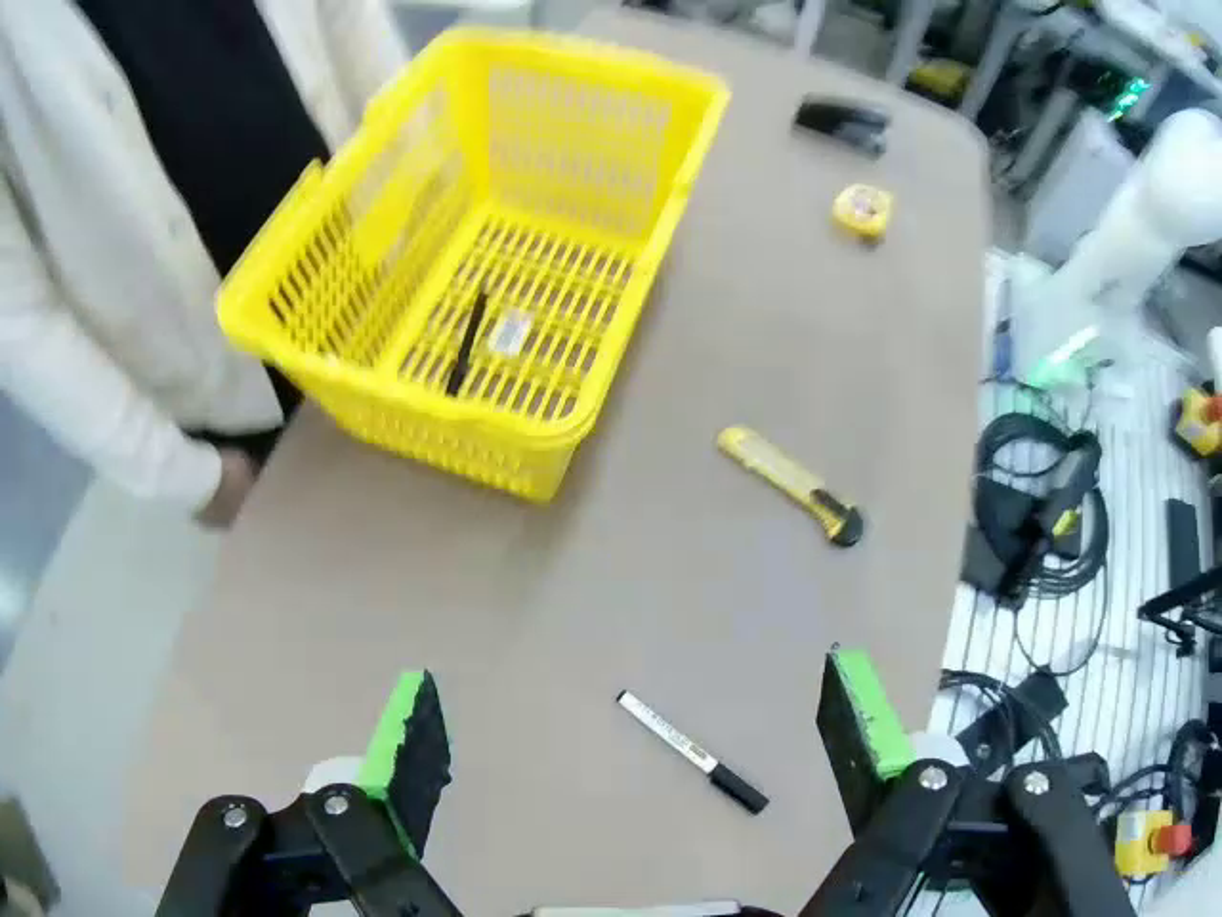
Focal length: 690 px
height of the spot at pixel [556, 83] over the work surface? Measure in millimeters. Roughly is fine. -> 167
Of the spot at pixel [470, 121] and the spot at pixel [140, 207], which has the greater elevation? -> spot at pixel [140, 207]
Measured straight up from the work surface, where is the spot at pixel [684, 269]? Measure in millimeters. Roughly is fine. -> 0
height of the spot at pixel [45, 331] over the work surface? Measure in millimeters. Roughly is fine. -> 170
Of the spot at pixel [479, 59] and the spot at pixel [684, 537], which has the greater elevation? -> spot at pixel [479, 59]
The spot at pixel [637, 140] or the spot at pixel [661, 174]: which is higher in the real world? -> spot at pixel [637, 140]
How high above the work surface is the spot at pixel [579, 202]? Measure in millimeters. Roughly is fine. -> 46
